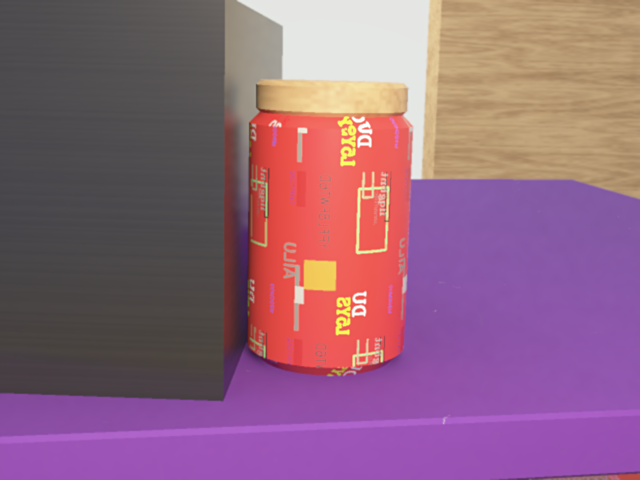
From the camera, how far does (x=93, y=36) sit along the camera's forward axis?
367 millimetres

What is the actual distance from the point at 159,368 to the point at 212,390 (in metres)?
0.025

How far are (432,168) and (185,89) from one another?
188.1 cm

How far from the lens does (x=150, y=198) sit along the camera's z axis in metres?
0.378

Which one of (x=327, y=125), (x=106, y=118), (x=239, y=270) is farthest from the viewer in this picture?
(x=239, y=270)

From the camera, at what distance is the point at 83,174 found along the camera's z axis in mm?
378

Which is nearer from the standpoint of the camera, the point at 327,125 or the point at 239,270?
the point at 327,125

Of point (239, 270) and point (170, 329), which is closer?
point (170, 329)

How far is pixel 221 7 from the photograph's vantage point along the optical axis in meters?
0.363

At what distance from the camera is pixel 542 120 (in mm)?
2233

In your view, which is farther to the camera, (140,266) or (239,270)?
(239,270)

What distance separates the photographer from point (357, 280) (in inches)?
16.42

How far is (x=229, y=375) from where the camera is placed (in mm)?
412

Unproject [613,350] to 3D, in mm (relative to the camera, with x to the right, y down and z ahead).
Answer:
(154, 58, 479)

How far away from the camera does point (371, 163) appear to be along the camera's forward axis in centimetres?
40.9

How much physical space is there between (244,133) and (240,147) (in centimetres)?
1.6

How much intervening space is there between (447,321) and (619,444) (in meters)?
0.148

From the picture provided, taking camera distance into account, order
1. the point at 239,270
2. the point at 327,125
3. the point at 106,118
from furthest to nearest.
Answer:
the point at 239,270 > the point at 327,125 > the point at 106,118

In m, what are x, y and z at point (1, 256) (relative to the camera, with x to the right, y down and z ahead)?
(-0.134, 0.007, 0.385)

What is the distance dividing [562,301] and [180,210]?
0.295 metres

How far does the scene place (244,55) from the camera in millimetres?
432

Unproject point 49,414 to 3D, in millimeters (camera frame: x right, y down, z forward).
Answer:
(-111, 71, 375)

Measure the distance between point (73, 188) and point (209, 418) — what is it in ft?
0.362
